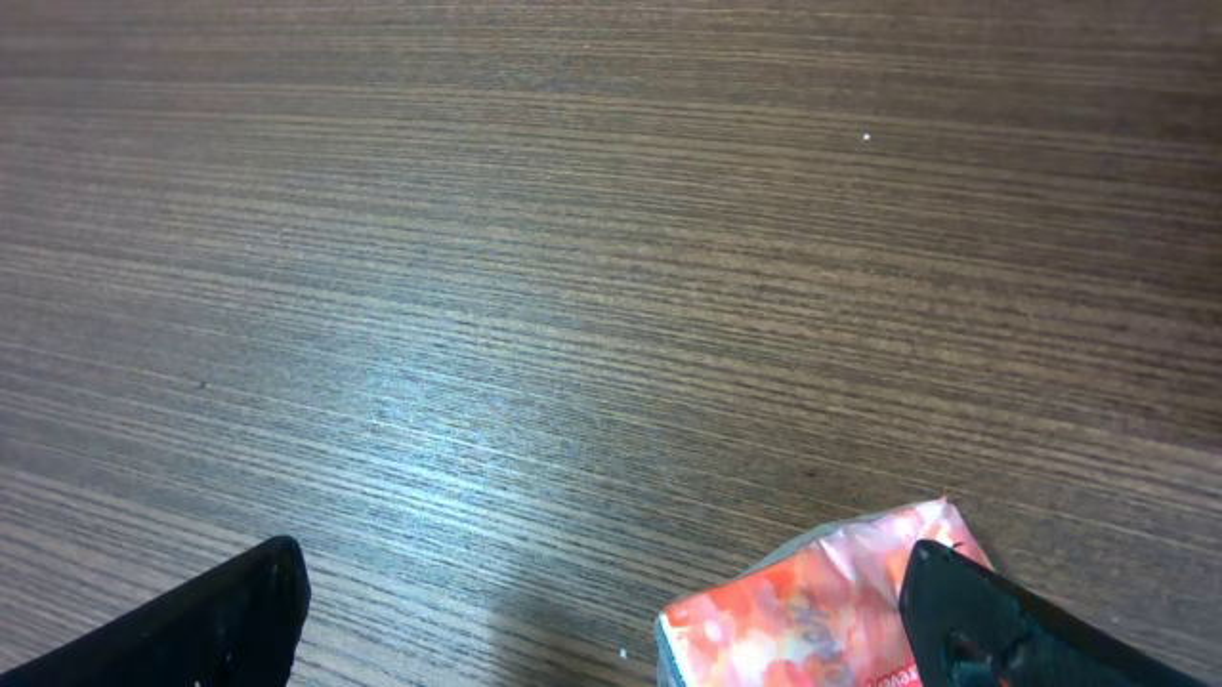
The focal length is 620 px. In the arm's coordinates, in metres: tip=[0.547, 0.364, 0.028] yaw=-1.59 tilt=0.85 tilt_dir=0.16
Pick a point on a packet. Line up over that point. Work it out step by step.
Packet: pixel (812, 642)
Going straight down, the gripper lands at: (641, 579)
Offset right in the image: about 0.031 m
Offset up in the image: about -0.010 m
Image right, in the arm's axes = (cos(yaw), sin(yaw)) = (cos(-1.59), sin(-1.59)) = (-0.019, -1.000)
Image up, in the arm's axes = (-sin(yaw), cos(yaw)) = (1.000, -0.019)
Move = offset right * image right + offset up * image up = 0.031 * (-0.019, -1.000) + (-0.010) * (1.000, -0.019) = (-0.011, -0.031) m
Goal = tip + move = (0.547, 0.364) + (-0.011, -0.031) = (0.536, 0.333) m
Length of the move = sqrt((-0.011)^2 + (-0.031)^2) = 0.033 m
Already lined up (within 0.02 m)? 0.033 >= 0.02, so no
